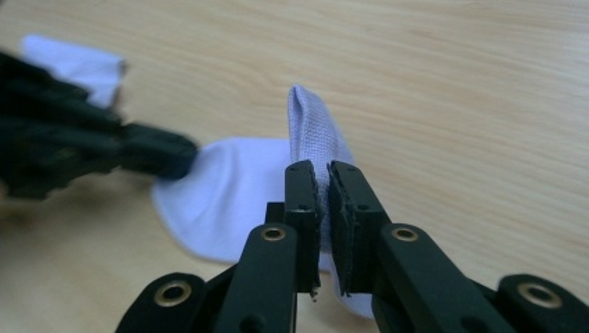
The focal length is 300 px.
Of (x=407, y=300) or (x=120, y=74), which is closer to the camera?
(x=407, y=300)

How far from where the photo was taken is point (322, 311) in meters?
0.135

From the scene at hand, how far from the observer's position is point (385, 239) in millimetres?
69

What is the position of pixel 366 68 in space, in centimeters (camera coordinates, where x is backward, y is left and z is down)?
(-23.1, -5.5, -7.5)

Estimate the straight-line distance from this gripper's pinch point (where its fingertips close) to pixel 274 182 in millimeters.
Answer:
67

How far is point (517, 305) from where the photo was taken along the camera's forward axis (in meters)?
0.053

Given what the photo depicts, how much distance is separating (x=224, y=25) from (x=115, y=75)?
11.0 cm

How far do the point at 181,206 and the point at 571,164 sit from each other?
8.55 inches

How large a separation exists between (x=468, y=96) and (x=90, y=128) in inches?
9.10

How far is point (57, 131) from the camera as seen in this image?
14.2 cm

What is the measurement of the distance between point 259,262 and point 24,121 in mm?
143

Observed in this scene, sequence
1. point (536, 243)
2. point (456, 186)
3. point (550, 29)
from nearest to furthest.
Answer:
1. point (536, 243)
2. point (456, 186)
3. point (550, 29)

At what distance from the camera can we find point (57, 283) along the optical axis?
158 mm

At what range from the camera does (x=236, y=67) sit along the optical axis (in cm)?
25.1

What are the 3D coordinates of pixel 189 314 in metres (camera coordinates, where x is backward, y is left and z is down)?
(-0.051, 0.018, 0.025)

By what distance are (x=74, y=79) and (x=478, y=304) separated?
1.010ft

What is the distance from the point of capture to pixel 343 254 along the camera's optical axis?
0.265ft

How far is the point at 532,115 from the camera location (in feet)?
0.609

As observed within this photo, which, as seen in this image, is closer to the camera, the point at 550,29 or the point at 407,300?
the point at 407,300

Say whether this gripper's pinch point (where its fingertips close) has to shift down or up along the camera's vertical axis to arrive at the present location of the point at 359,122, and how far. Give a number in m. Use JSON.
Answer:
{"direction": "up", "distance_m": 0.035}

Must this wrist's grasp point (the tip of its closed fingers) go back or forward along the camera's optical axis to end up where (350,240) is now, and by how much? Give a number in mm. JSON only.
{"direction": "back", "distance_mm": 35}

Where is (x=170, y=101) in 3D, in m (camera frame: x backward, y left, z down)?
(-0.235, 0.097, -0.050)

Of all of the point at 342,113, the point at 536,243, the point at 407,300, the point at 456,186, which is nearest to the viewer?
the point at 407,300

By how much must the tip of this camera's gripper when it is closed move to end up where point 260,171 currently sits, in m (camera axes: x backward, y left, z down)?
(-0.068, 0.029, -0.003)

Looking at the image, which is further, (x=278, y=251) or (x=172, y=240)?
(x=172, y=240)

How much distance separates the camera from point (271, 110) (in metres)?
0.216

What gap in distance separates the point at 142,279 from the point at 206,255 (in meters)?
0.035
